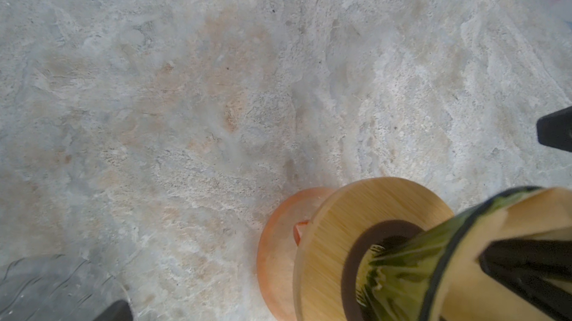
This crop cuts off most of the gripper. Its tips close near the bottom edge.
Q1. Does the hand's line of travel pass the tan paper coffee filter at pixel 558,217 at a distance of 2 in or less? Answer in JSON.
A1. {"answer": false}

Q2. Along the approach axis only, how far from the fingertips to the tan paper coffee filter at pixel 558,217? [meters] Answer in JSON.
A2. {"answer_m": 0.014}

